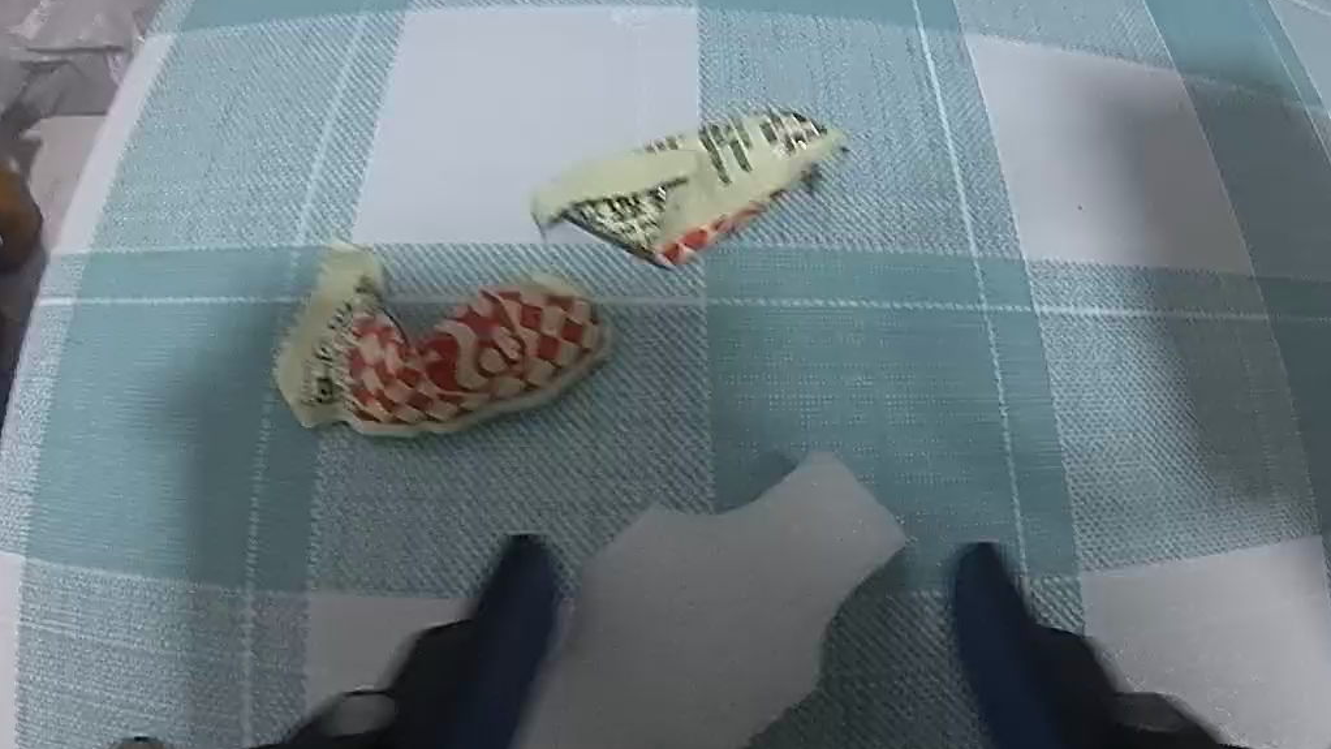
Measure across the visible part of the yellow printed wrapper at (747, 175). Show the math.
Real size ≈ 5.4 cm
Opposite edges: (581, 230), (845, 143)
Size in the image = √((845 − 581)² + (230 − 143)²) = 278 px
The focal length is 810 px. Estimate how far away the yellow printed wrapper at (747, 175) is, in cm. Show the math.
Distance from the camera = focal length × real size / size in the image = 810 × 5.4 / 278 = 15.7 cm
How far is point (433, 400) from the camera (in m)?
0.125
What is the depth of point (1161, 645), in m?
0.140
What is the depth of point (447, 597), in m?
0.127
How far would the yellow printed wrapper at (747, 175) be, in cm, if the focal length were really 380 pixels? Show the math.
Distance from the camera = focal length × real size / size in the image = 380 × 5.4 / 278 = 7.4 cm
